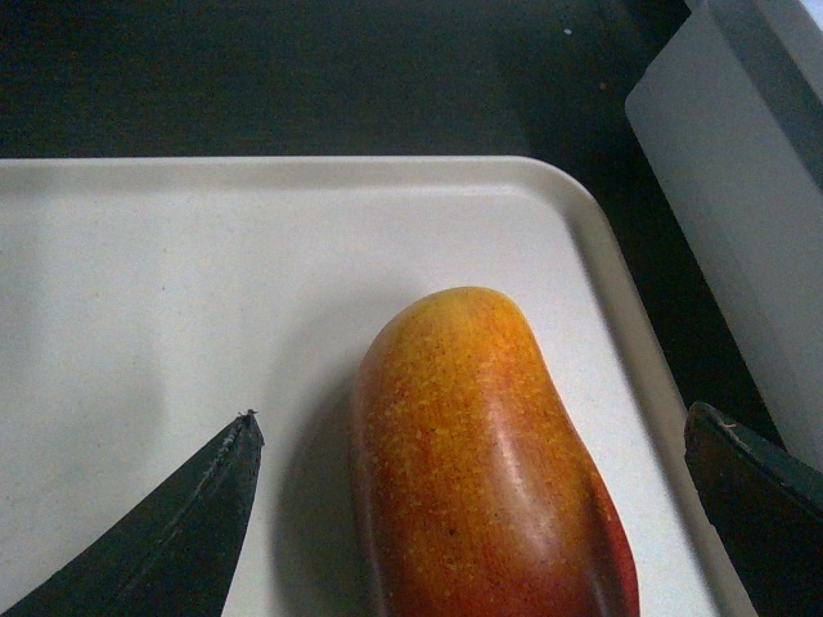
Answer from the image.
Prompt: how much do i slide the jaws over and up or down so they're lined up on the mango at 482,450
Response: Just 3 mm to the right and 3 mm down.

